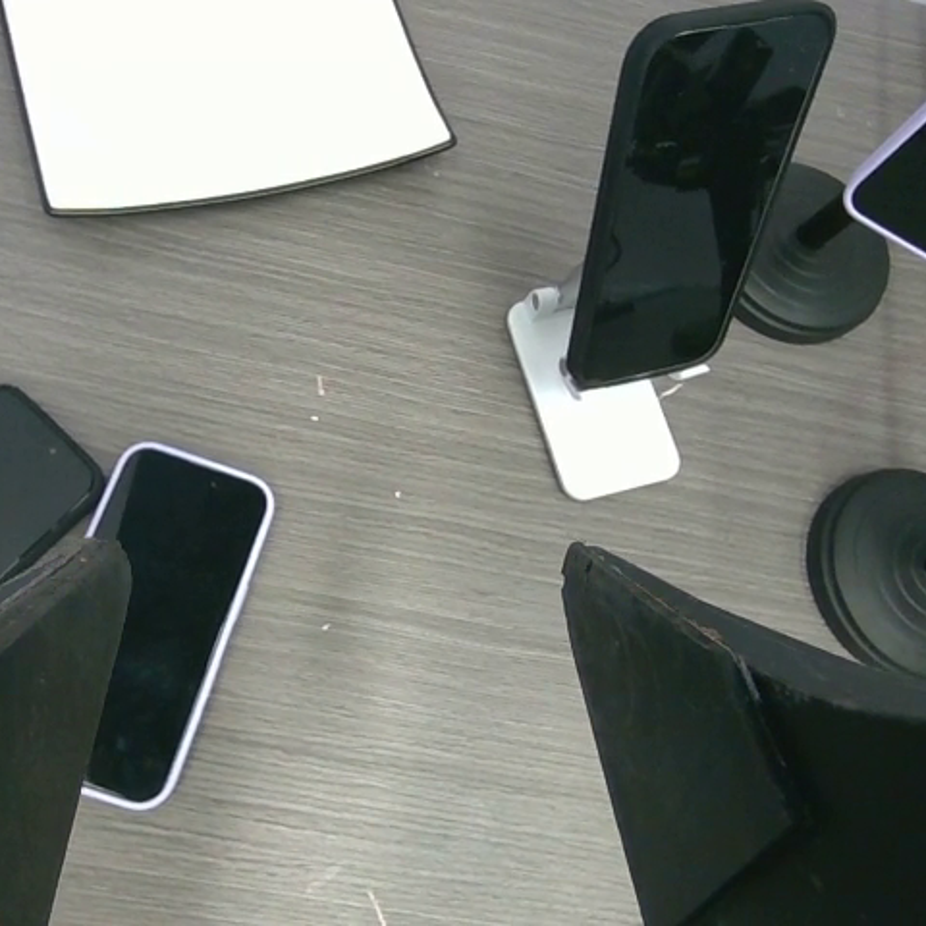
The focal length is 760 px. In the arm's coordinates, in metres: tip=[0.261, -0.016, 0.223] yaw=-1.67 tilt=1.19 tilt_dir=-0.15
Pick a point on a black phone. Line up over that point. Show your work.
Black phone: pixel (716, 81)
Spot straight below the gripper: (291, 643)
Gap right in the picture ~ 0.130 m
Gap up in the picture ~ 0.170 m
Picture right, in the arm's axes = (cos(yaw), sin(yaw)) = (cos(-1.67), sin(-1.67)) = (-0.099, -0.995)
Picture up, in the arm's axes = (-sin(yaw), cos(yaw)) = (0.995, -0.099)
Move = gap right * picture right + gap up * picture up = 0.130 * (-0.099, -0.995) + 0.170 * (0.995, -0.099) = (0.156, -0.146) m
Goal = tip + move = (0.261, -0.016) + (0.156, -0.146) = (0.417, -0.162) m
Distance to move = sqrt(0.156**2 + (-0.146)**2) = 0.214 m
Lined up already (within 0.02 m)? 0.214 >= 0.02, so no
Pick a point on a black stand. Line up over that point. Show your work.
Black stand: pixel (818, 274)
Spot straight below the gripper: (291, 643)
Gap right in the picture ~ 0.286 m
Gap up in the picture ~ 0.197 m
Picture right, in the arm's axes = (cos(yaw), sin(yaw)) = (cos(-1.67), sin(-1.67)) = (-0.099, -0.995)
Picture up, in the arm's axes = (-sin(yaw), cos(yaw)) = (0.995, -0.099)
Move = gap right * picture right + gap up * picture up = 0.286 * (-0.099, -0.995) + 0.197 * (0.995, -0.099) = (0.168, -0.304) m
Goal = tip + move = (0.261, -0.016) + (0.168, -0.304) = (0.429, -0.320) m
Distance to move = sqrt(0.168**2 + (-0.304)**2) = 0.347 m
Lined up already (within 0.02 m)? 0.347 >= 0.02, so no
